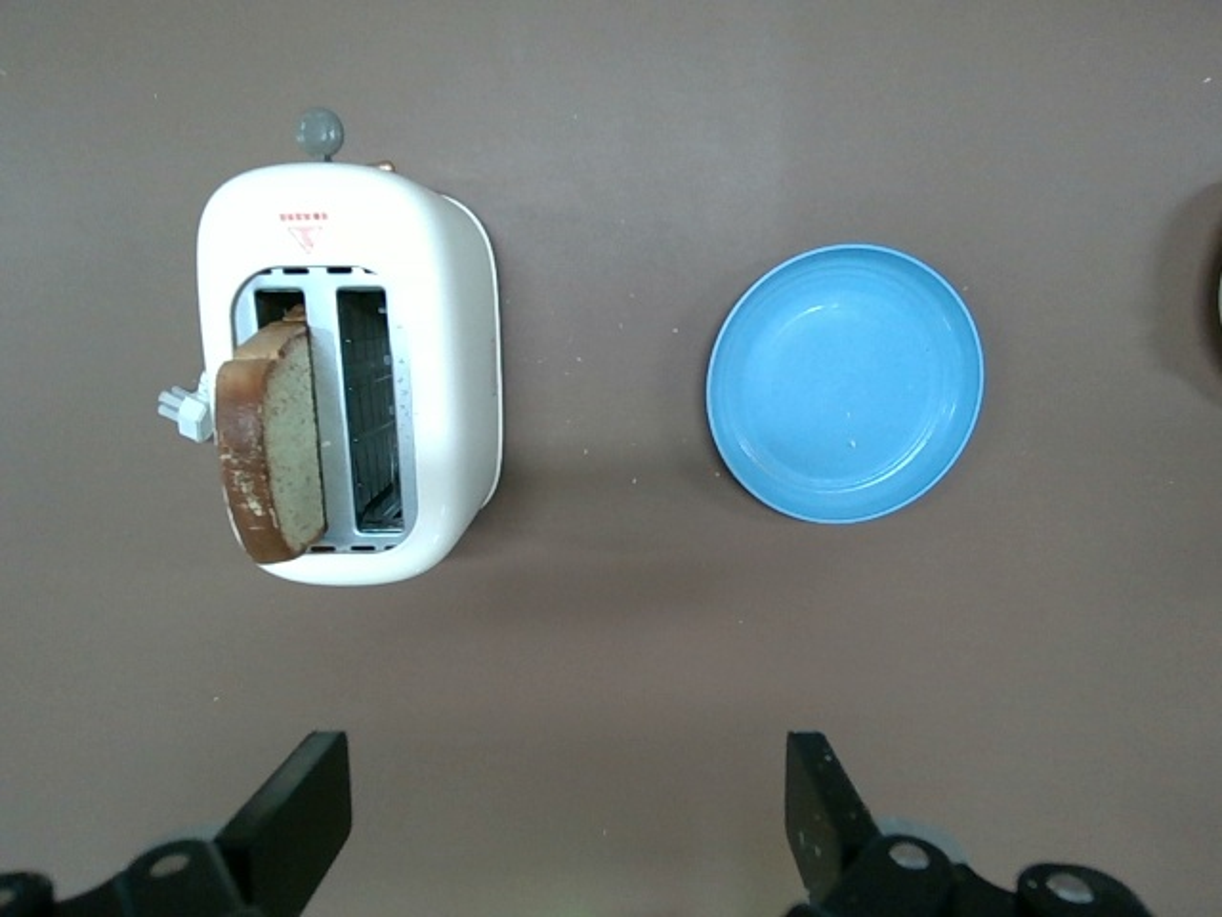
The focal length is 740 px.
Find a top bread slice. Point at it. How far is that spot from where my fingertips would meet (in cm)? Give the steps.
Where the fingertips would meet: at (570, 746), depth ≈ 16.4 cm
Top bread slice: at (264, 386), depth ≈ 31.8 cm
Forward = object depth - fingertip depth = 31.8 - 16.4 = 15.4 cm
Right of the fingertips ≈ -14.2 cm
Down from the fingertips ≈ -9.7 cm
Distance = sqrt(forward^2 + right^2 + down^2) = sqrt(15.4^2 + (-14.2)^2 + (-9.7)^2) = 23.1 cm
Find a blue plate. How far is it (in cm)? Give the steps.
Position in the image: (846, 371)
Opposite edges: (844, 245), (844, 522)
Size in pixels = 522 - 245 = 277 px
True size ≈ 19.9 cm
Depth = focal length * true size / size in pixels = 740 * 19.9 / 277 = 53.2 cm
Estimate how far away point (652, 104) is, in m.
0.50
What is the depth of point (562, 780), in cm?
61.7
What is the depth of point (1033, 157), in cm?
51.5
